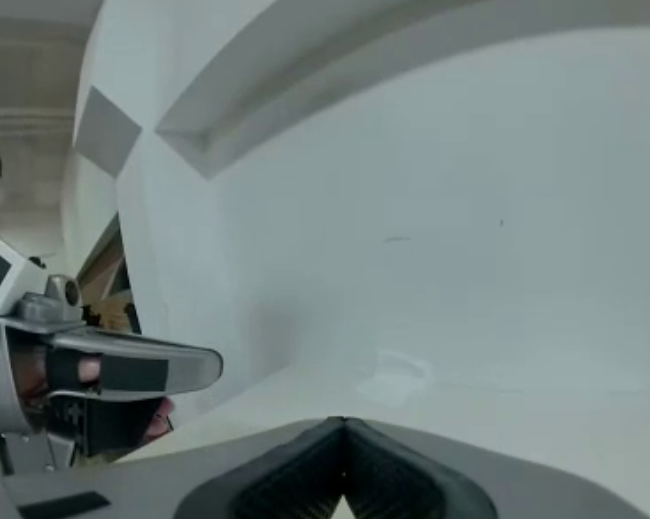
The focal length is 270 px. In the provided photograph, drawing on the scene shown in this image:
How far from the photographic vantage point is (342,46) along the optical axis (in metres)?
0.484

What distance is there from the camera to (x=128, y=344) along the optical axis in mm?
138

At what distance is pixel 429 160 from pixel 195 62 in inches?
22.21

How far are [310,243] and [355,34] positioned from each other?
1.480ft

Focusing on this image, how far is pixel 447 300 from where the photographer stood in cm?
42.1

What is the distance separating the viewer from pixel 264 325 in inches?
28.81

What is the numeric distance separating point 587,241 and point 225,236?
843 millimetres

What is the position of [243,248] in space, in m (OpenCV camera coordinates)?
(-0.228, -0.031, 0.744)

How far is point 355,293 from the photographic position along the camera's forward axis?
0.535 meters

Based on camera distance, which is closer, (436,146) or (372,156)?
(436,146)

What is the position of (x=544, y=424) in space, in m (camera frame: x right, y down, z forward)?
(0.301, 0.225, 0.258)

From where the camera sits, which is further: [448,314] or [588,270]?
[448,314]

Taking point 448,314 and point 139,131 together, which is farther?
point 139,131

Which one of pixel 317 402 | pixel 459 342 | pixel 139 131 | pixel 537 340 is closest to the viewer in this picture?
pixel 537 340

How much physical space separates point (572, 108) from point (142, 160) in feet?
3.179

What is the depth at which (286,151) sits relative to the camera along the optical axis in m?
0.605

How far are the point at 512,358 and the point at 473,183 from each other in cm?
29.3

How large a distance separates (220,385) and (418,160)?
2.647 feet

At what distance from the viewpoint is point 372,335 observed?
0.520 metres

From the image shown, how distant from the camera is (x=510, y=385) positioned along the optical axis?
35.8cm

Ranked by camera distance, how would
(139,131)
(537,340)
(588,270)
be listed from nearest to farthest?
(588,270) < (537,340) < (139,131)

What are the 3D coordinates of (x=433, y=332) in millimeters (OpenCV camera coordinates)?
(192, 129, 441)

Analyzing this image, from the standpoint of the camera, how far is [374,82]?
455 mm
